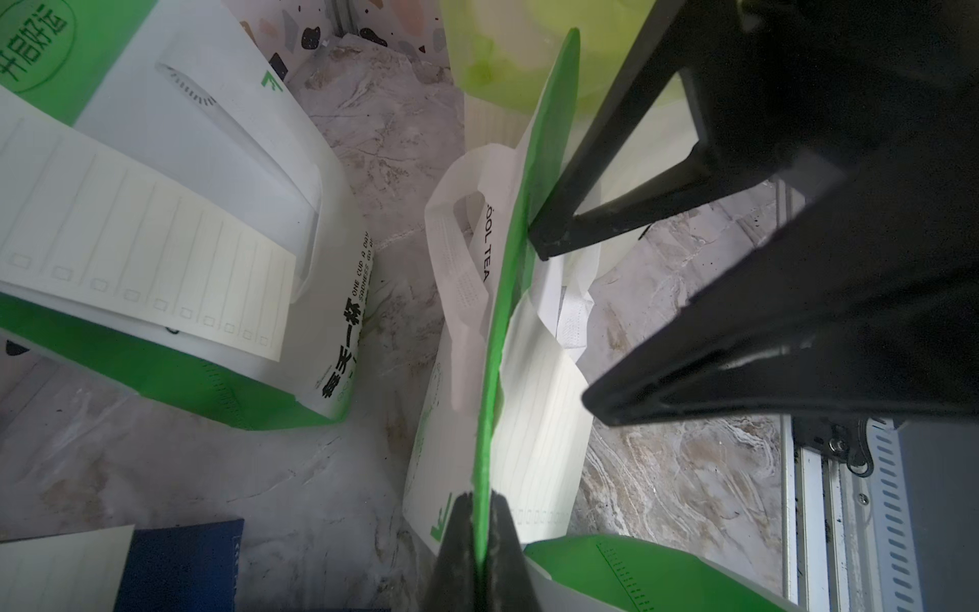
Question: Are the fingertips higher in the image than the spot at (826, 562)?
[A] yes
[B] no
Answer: A

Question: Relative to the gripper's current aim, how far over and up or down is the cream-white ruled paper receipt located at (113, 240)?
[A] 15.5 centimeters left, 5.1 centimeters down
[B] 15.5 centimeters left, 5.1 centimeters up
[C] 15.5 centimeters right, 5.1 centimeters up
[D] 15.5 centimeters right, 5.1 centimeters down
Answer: B

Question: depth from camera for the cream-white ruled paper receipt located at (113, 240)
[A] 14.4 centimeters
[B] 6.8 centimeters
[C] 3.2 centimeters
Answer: A

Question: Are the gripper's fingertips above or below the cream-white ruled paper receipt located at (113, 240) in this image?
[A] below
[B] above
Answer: A

